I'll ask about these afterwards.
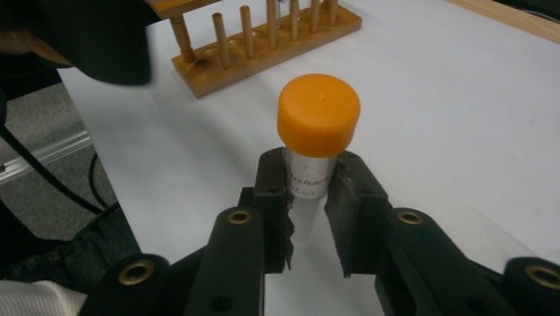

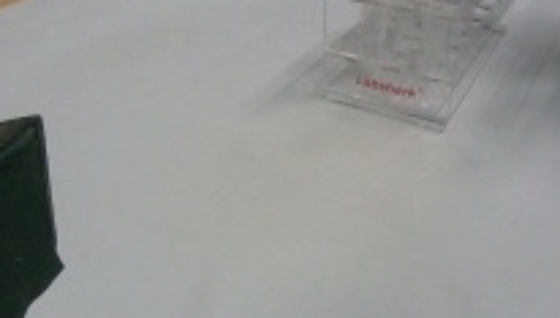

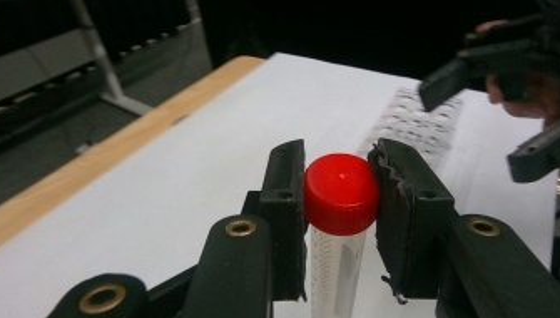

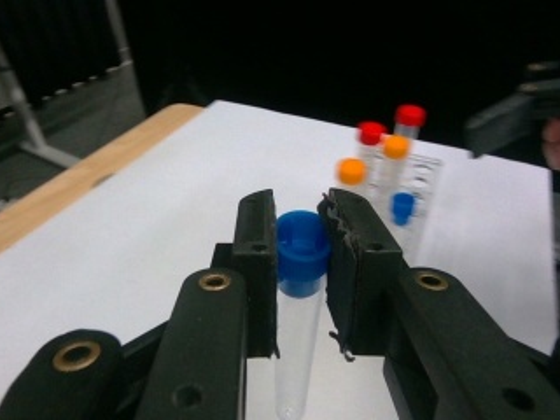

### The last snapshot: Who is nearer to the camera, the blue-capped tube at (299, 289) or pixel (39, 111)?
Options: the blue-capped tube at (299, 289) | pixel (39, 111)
the blue-capped tube at (299, 289)

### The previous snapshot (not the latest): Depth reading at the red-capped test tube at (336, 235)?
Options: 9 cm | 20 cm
9 cm

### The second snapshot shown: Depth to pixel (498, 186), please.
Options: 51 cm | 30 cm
30 cm

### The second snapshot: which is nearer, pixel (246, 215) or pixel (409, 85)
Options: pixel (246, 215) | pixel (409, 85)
pixel (246, 215)

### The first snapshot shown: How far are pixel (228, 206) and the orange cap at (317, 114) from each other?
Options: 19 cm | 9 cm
19 cm

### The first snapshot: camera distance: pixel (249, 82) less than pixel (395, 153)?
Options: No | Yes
No

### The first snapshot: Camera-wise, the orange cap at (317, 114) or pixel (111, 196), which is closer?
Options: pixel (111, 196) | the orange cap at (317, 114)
the orange cap at (317, 114)

